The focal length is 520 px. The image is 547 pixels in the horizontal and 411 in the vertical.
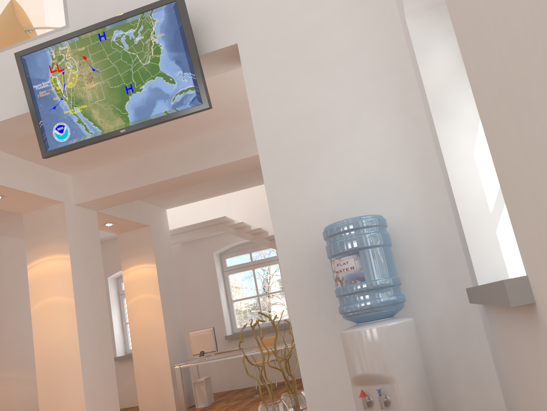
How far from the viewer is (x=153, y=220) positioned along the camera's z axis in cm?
886

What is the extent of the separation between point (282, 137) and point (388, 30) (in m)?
0.99

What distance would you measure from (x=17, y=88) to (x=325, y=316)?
10.0 feet

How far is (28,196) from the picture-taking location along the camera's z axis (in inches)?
240

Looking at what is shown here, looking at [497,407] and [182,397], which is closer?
[497,407]

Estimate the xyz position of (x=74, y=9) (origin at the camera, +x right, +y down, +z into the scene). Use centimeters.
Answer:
(-160, -157, 421)

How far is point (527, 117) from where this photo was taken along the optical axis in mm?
1136

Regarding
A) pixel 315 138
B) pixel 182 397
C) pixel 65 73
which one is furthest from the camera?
pixel 182 397

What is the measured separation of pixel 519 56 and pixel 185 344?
27.8 ft

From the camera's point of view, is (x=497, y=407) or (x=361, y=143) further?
(x=361, y=143)

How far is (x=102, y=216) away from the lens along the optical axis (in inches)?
299

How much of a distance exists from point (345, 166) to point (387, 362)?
1.28 meters

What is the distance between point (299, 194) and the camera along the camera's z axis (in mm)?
3442

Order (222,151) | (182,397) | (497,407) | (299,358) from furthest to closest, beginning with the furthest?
(182,397) → (222,151) → (299,358) → (497,407)

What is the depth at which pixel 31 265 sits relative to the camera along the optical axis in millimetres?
6564

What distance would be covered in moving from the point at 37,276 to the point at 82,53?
3687mm

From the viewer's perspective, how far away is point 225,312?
10.3 m

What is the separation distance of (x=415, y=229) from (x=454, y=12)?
1760 millimetres

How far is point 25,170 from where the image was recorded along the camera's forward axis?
6019mm

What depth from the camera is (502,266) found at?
276 cm

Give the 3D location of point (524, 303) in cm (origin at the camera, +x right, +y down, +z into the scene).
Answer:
(73, 28, 151)

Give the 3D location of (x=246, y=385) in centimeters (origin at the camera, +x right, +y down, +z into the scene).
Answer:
(-51, 336, 976)

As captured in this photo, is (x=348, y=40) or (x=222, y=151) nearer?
(x=348, y=40)
